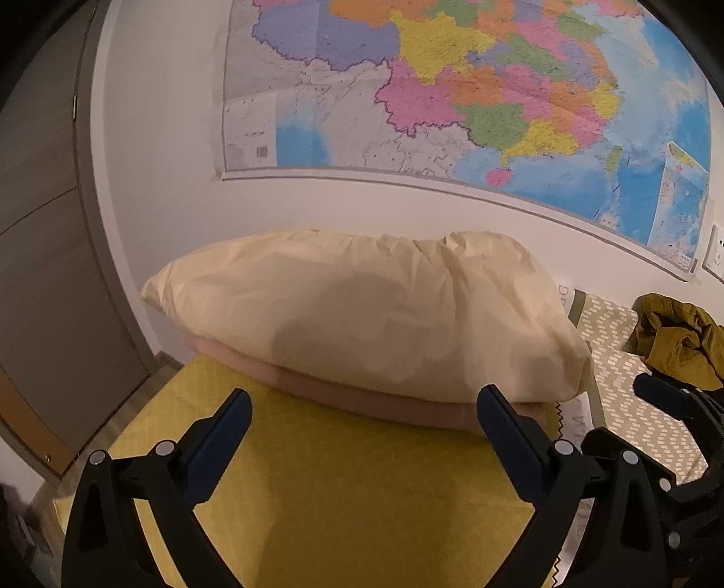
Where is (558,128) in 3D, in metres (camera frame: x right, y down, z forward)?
(0.260, -0.243, 0.238)

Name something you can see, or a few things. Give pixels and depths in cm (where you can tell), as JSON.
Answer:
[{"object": "folded pink garment", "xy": [362, 398], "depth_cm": 22.2}, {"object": "unfolded olive-mustard garment", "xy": [679, 339]}, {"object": "large map", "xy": [453, 100], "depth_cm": 27.7}, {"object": "folded cream garment", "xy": [371, 312], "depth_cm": 23.7}, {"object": "yellow cover", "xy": [340, 489], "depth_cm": 17.6}, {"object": "grey-brown door", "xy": [41, 249]}]

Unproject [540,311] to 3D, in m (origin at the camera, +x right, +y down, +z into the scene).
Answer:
(0.188, 0.001, 0.251)

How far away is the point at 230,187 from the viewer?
0.479 metres

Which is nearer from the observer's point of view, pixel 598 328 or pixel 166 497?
pixel 166 497

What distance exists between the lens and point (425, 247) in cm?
32.2

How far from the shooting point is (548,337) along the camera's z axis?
230 mm

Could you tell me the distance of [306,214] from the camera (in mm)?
462

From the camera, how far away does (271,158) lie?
1.374ft

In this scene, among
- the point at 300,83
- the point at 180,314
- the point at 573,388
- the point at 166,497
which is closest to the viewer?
the point at 166,497

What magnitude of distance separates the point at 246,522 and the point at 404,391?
15.8 cm

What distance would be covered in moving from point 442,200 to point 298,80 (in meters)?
0.305

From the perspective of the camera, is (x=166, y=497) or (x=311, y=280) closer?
(x=166, y=497)

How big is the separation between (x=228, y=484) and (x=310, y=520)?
70 millimetres

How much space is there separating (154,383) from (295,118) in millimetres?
1317

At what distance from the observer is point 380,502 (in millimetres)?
169

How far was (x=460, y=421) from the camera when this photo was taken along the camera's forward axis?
209 mm

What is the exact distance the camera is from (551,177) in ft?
0.927
